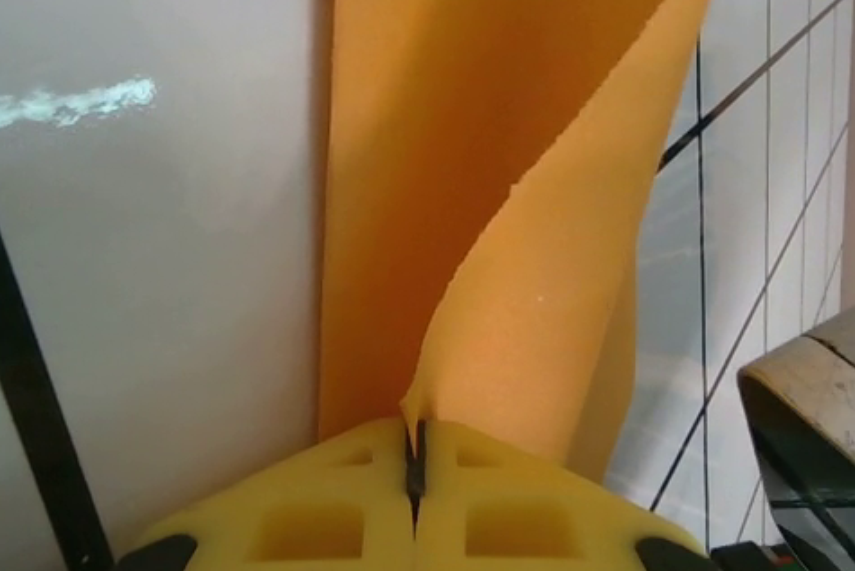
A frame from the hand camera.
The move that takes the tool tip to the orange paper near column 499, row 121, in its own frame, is 1.4 cm right, 3.0 cm up and 4.5 cm forward.
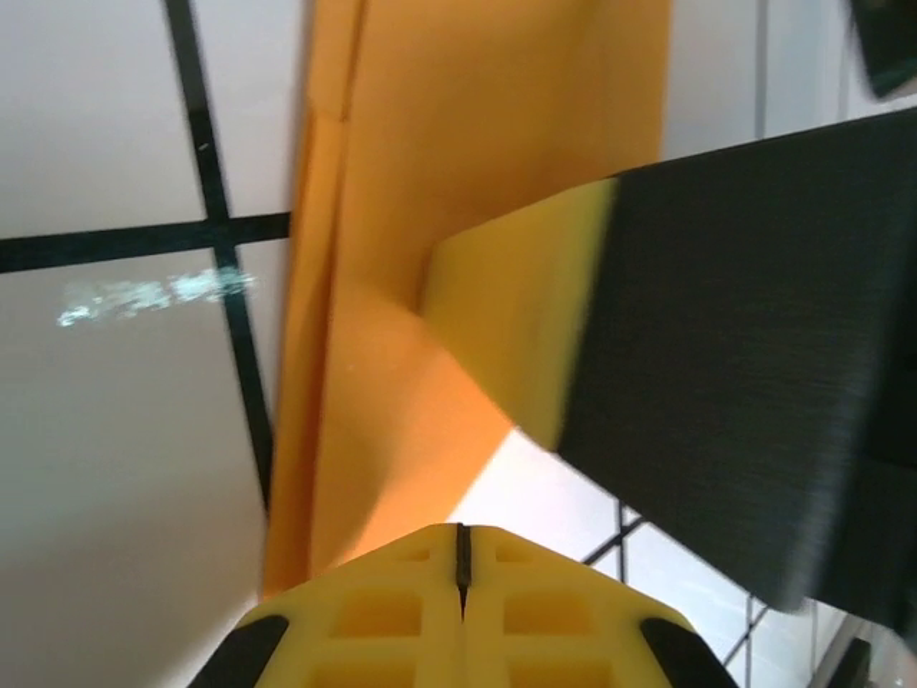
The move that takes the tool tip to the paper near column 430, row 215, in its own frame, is 0.6 cm left, 4.7 cm up and 3.6 cm forward.
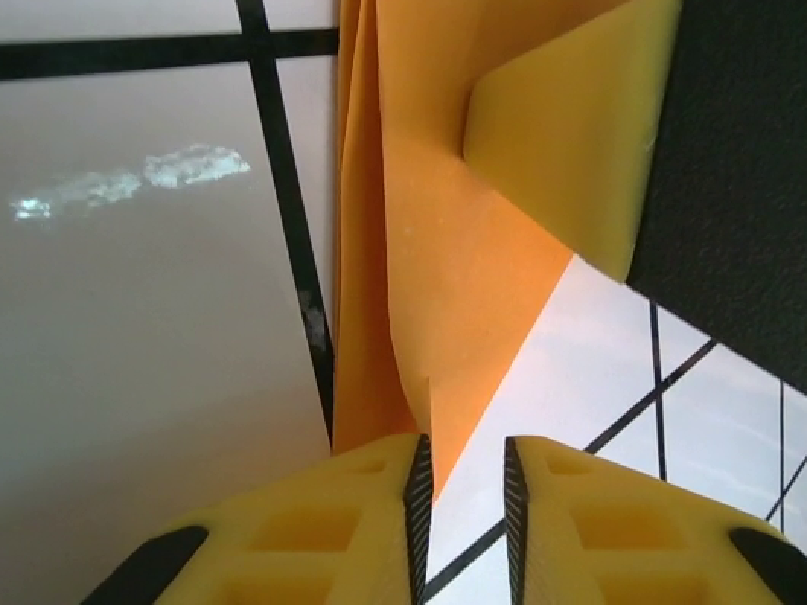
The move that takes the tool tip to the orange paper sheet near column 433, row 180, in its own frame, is 0.6 cm left, 3.6 cm up and 2.8 cm forward.
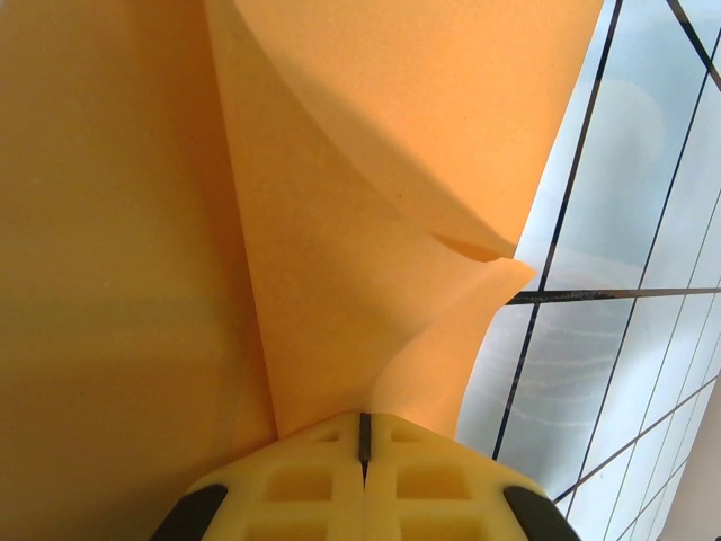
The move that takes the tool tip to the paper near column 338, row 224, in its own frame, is 0.5 cm left, 4.6 cm up and 0.3 cm forward.
